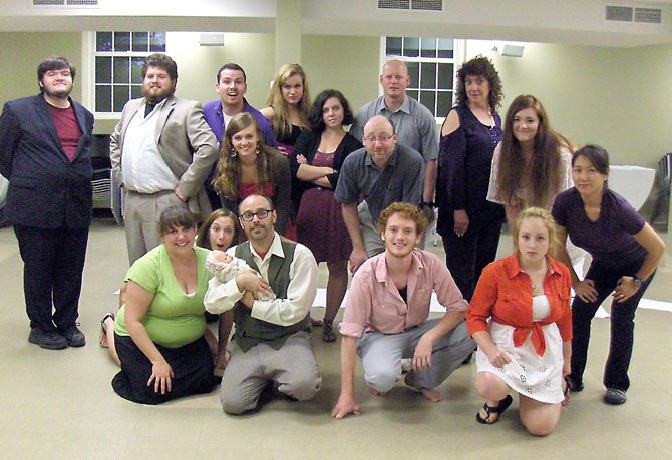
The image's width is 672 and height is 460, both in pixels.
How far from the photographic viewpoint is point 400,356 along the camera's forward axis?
123 inches

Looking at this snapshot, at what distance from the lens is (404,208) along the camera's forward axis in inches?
120

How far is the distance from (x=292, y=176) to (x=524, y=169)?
122 cm

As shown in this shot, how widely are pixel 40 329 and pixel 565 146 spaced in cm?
282

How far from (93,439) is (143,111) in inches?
69.9

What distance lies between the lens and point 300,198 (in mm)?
3979

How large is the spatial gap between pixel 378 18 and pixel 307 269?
15.6ft

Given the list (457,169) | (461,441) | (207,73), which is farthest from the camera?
(207,73)

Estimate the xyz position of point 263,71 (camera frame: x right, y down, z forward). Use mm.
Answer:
(-926, -2017, 9359)

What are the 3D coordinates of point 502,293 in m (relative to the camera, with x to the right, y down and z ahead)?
(0.66, 0.25, 2.92)

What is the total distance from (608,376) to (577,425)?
1.29 ft

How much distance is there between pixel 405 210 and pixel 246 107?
1385mm

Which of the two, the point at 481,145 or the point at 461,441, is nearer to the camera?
the point at 461,441

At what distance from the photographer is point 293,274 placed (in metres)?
3.13

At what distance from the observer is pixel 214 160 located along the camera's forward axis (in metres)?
3.78

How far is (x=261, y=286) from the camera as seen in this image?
306 centimetres

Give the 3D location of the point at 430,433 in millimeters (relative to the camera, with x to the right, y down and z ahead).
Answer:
(369, 792, 2859)

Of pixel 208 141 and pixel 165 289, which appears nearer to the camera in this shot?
pixel 165 289

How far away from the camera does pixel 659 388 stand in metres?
3.40

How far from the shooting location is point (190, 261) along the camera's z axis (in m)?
3.23

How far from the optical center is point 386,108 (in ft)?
12.6

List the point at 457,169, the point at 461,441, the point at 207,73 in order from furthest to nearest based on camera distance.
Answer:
the point at 207,73 → the point at 457,169 → the point at 461,441
